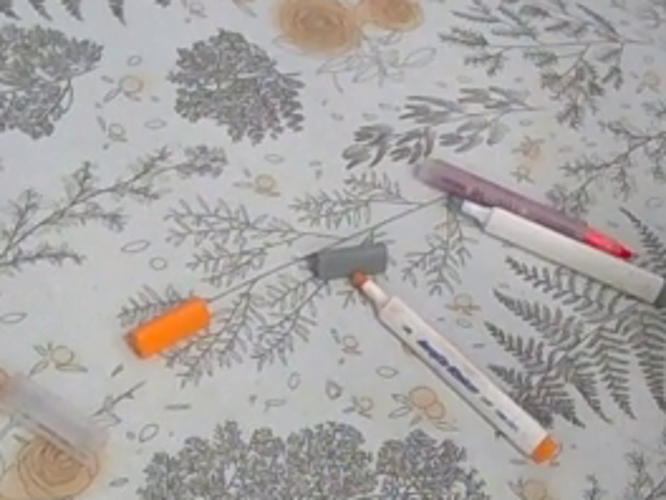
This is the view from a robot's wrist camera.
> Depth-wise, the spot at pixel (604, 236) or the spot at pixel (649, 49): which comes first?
spot at pixel (604, 236)
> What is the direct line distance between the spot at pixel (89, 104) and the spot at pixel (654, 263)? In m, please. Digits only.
0.261
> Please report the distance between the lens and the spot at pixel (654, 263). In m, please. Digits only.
0.507
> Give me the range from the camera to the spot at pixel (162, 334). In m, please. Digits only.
0.431
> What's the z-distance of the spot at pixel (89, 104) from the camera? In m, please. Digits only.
0.494
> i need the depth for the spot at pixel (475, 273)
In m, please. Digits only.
0.484
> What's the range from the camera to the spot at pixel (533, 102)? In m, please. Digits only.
0.548
